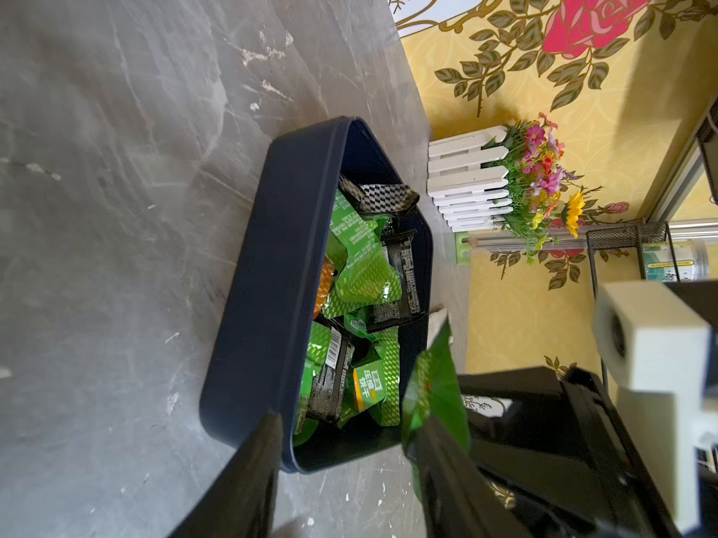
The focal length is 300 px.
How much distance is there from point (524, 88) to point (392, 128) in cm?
26.7

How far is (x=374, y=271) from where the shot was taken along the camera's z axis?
0.715 ft

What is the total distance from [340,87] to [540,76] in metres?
0.373

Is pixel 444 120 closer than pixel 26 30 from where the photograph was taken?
No

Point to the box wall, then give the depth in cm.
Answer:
(280, 279), 15.1 cm

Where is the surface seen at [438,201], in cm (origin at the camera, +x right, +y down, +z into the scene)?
(13.9, -11.2, 53.7)

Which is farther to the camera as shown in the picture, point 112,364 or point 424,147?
point 424,147

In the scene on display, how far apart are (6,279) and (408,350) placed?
0.860 ft

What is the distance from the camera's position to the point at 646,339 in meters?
0.114

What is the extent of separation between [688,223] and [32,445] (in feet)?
3.323

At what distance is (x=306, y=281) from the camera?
0.473 feet

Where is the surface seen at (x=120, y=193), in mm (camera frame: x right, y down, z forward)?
(-100, -30, 120)

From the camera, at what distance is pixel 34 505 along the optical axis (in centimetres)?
9.9

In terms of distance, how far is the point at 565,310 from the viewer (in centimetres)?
77.8

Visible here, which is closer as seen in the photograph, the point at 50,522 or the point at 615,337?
the point at 50,522

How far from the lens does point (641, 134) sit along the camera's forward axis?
0.533 metres

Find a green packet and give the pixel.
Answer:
(433, 391)

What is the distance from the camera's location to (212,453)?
0.520 feet

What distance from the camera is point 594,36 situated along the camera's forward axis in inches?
16.14
